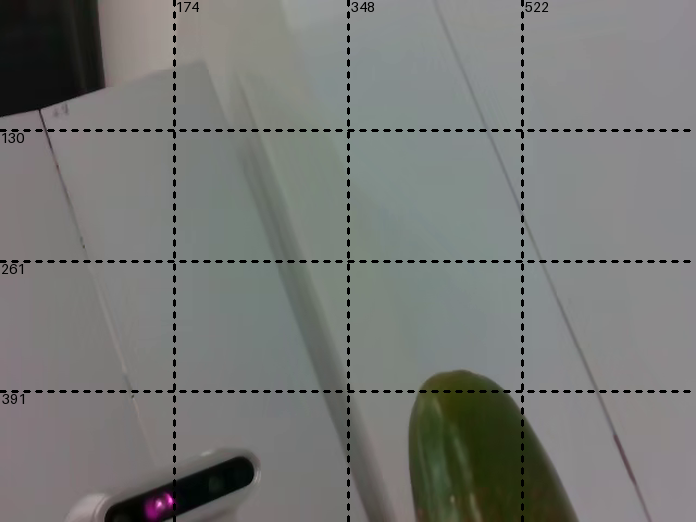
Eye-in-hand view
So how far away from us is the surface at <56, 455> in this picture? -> Approximately 104.1 cm.
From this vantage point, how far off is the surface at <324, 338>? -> Close to 115.6 cm.
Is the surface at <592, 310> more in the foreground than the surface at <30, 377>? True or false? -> True
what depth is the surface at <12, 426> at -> Depth: 103.4 cm.
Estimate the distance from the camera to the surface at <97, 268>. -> Somewhere near 109.4 cm.
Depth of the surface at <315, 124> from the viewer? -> 91.5 cm from the camera.
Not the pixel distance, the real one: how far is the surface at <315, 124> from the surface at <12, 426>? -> 66.6 cm
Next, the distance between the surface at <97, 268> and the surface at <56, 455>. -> Estimated: 30.0 cm.
